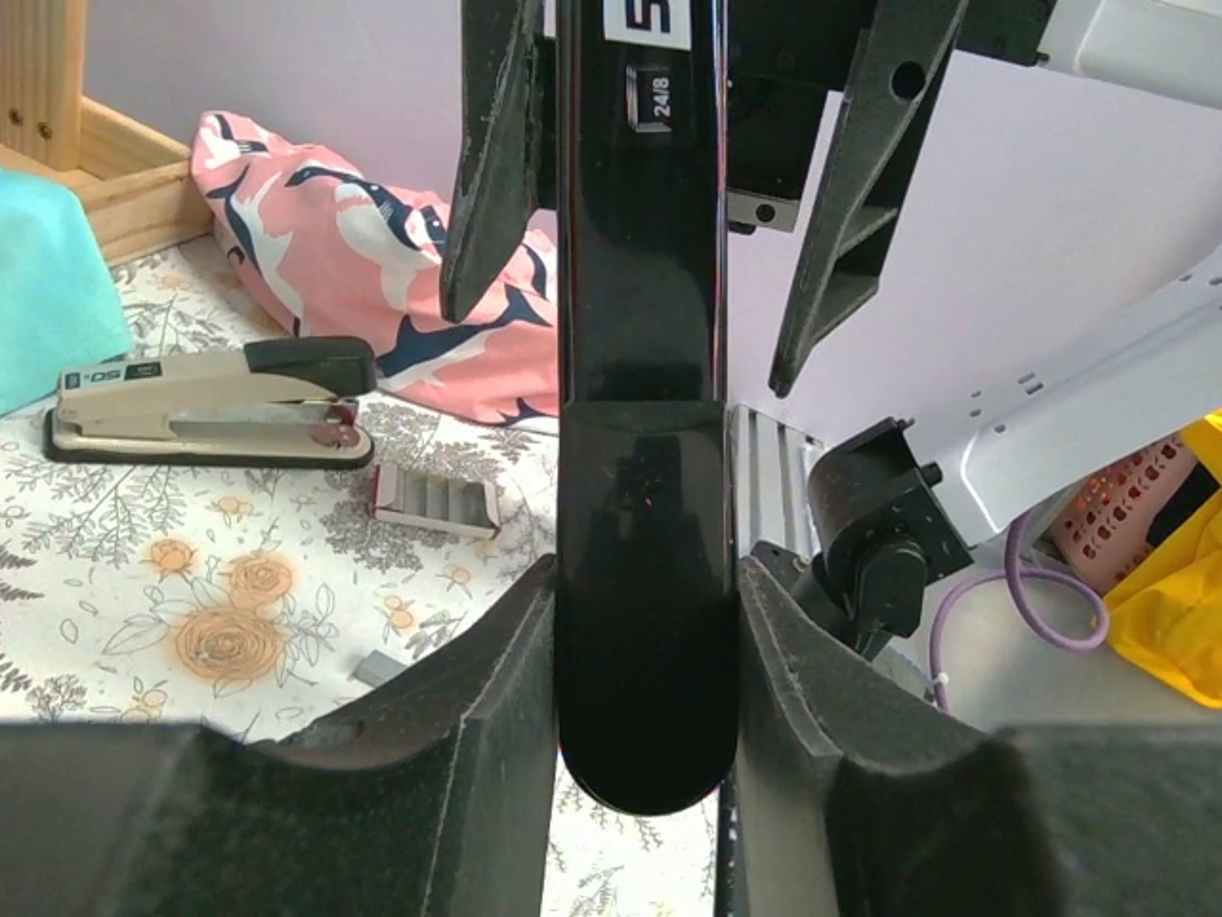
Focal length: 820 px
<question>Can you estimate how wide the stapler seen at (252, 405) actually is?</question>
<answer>5.9 centimetres</answer>
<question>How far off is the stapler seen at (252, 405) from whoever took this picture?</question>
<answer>44.0 centimetres</answer>
